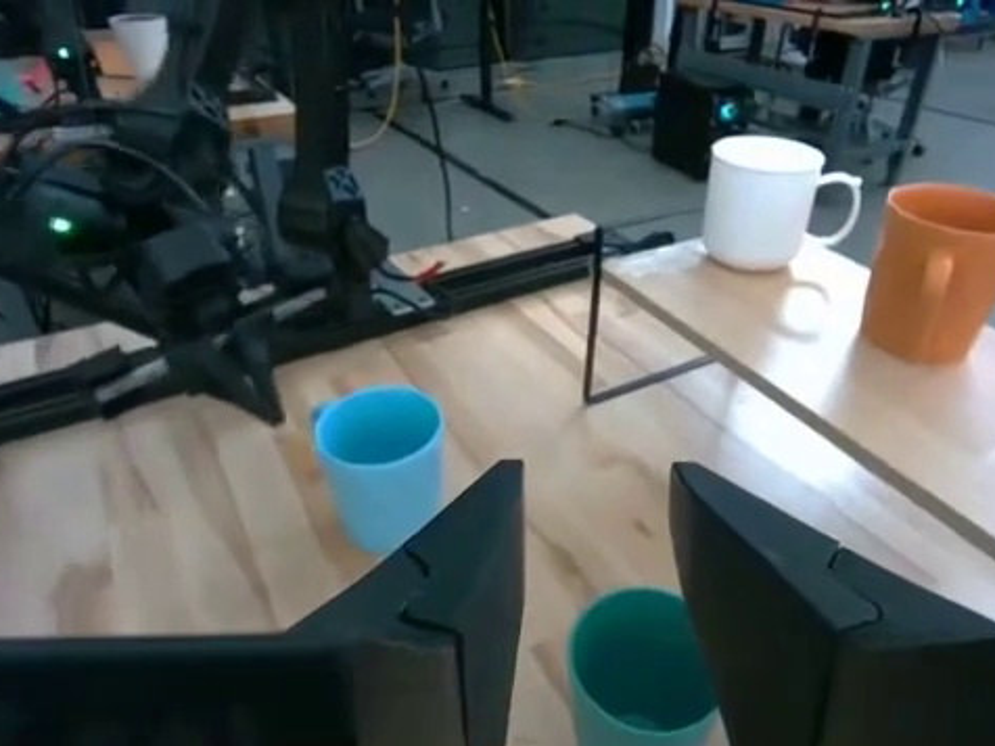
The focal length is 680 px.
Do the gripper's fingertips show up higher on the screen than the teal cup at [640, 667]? yes
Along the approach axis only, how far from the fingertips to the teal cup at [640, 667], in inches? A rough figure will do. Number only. 8
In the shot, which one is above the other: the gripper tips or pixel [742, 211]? pixel [742, 211]
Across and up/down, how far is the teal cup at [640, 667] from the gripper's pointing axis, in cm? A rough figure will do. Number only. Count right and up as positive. (+4, -22)
